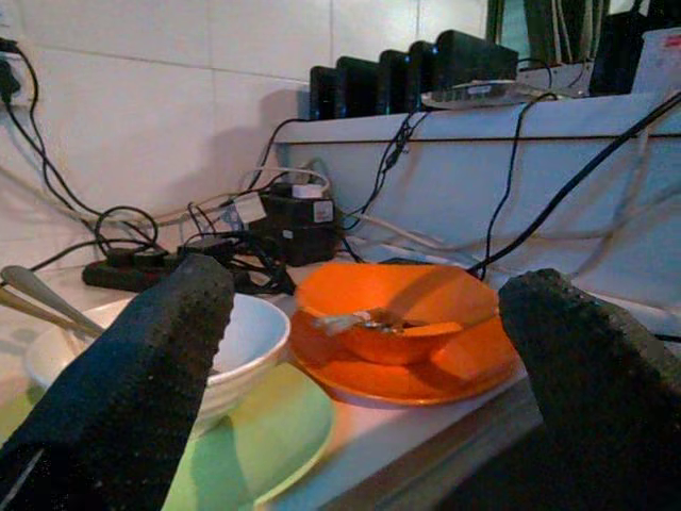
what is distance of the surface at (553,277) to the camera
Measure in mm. Around 93 mm.
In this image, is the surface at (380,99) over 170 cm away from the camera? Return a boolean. False
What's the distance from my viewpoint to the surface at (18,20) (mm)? Around 580 mm.
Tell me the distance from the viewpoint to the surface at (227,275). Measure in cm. Around 9.9 cm.
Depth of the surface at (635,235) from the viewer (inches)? Around 15.3 in.
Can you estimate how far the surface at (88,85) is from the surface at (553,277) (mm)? Around 738 mm.
